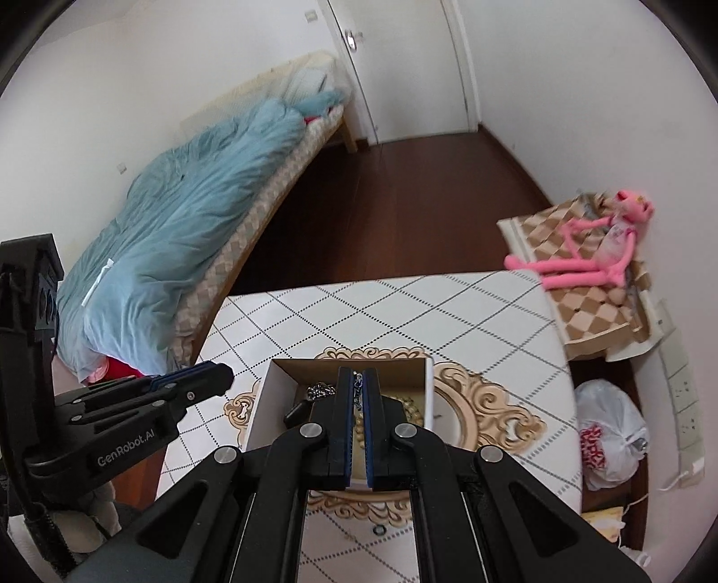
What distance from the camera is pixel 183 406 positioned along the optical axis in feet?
0.404

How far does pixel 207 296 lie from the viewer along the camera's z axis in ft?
1.978

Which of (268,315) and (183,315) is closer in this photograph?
(268,315)

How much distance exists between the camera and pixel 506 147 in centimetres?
136.8

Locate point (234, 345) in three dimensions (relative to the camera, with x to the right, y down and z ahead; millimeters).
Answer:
(-206, 68, 431)

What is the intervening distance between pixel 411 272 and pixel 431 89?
167.5cm

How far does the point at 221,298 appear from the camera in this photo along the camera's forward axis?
0.657 m

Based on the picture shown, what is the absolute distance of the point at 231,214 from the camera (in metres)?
0.681

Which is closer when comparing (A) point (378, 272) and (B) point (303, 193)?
(A) point (378, 272)

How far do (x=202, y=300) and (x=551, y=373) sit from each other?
0.689 meters

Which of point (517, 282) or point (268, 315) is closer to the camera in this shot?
point (517, 282)

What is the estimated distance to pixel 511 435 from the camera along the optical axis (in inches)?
9.29

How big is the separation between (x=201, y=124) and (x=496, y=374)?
2.809 m

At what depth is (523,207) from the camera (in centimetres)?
110.8

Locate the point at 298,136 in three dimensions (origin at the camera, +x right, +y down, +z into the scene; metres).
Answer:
(-0.265, -0.759, 1.062)

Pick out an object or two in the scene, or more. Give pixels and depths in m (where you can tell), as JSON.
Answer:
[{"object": "silver chain necklace", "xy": [358, 381]}, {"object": "black ring", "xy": [379, 529]}, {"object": "blue quilt", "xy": [180, 223], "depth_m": 0.570}, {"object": "plastic bag", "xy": [610, 435]}, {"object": "box", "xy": [264, 404], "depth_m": 0.278}, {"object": "pink plush toy", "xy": [597, 256]}]

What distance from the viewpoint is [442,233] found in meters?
1.134

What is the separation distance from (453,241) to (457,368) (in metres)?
0.902
